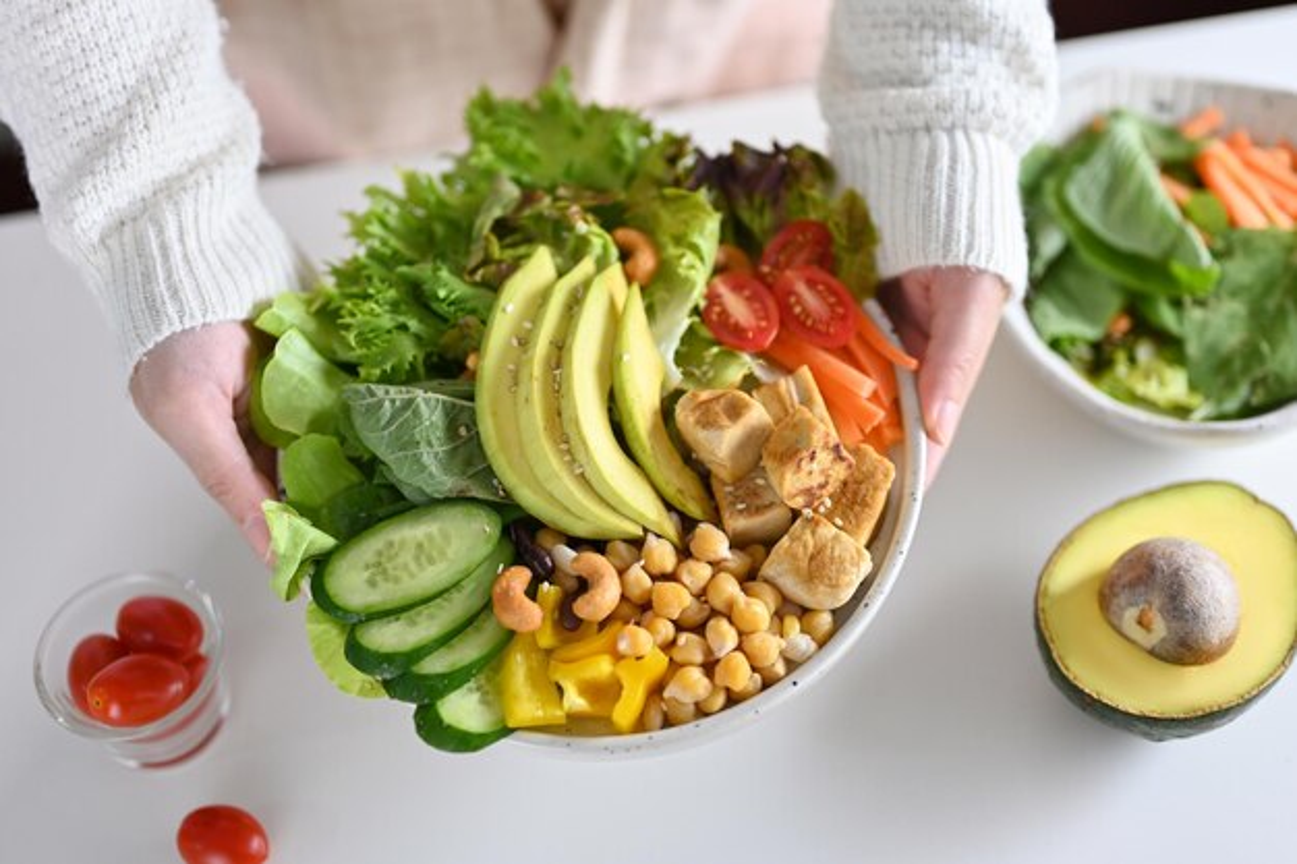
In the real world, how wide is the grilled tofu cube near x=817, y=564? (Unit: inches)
1.1 inches.
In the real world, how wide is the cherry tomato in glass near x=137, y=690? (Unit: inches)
0.9 inches.
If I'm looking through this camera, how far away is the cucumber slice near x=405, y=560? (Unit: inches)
25.0 inches.
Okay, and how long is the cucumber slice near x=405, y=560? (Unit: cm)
6.3 centimetres.
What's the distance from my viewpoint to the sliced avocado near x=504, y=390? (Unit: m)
0.654 metres.
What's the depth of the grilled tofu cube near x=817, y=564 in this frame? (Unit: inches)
24.8 inches.
